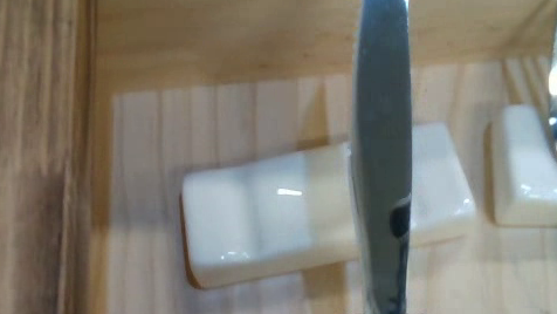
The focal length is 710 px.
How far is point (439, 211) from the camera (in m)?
0.25
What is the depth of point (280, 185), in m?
0.26
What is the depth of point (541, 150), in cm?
25.5
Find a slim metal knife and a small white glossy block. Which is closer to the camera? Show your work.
Slim metal knife: at (382, 110), depth ≈ 14.9 cm
Small white glossy block: at (537, 192), depth ≈ 25.2 cm
Depths: 14.9 < 25.2
Closer: slim metal knife
